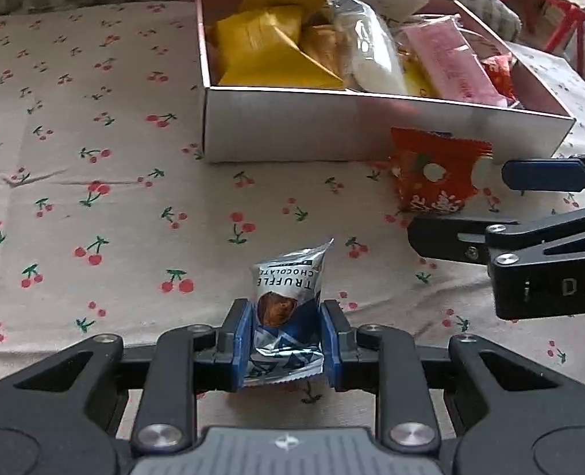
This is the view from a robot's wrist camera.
> Determine whether the cherry-print sheet @ (18, 165) or pixel (111, 317) is closer to the camera.
Pixel (111, 317)
> What is the depth value of the yellow packets @ (257, 42)? Use cm.
20.9 cm
> camera to the blue-and-silver chocolate truffle packet @ (287, 309) distance pls
Use cm.
14.9 cm
> Nearer to camera: pixel (449, 188), or pixel (399, 84)?
Pixel (449, 188)
> At what distance from the camera does pixel (135, 266) appear? Use cm.
17.9 cm
> Of pixel (66, 39) and pixel (208, 51), which sits deeper in the scene?
Pixel (66, 39)
> For this image, determine the depth of pixel (402, 378). Use cm.
8.1 cm
